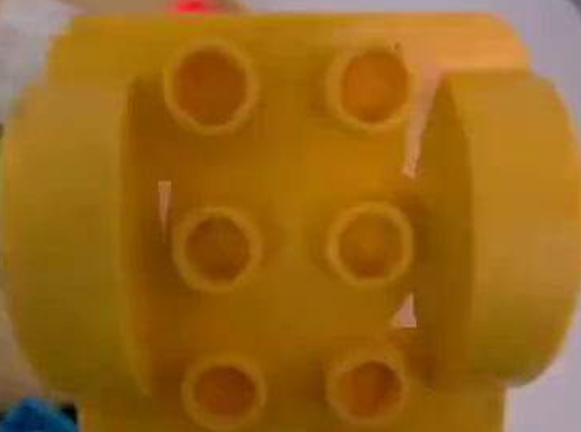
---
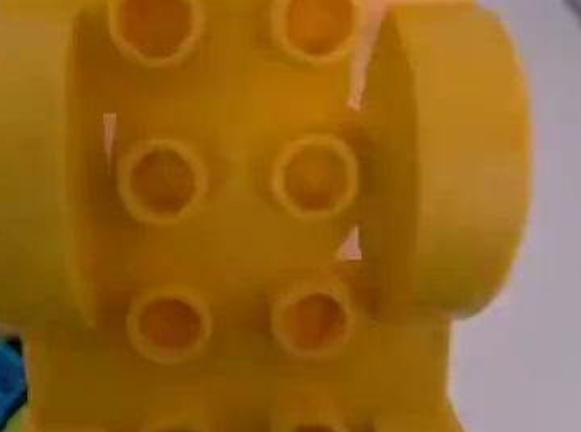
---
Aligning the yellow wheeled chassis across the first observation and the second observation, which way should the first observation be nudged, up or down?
Up.
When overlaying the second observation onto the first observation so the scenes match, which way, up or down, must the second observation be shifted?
Down.
